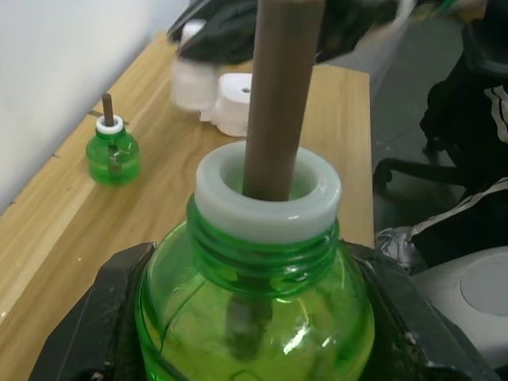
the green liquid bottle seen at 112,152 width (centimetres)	4.4
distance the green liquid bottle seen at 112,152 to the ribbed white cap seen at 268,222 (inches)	11.2
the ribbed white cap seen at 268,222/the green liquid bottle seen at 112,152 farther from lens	green liquid bottle
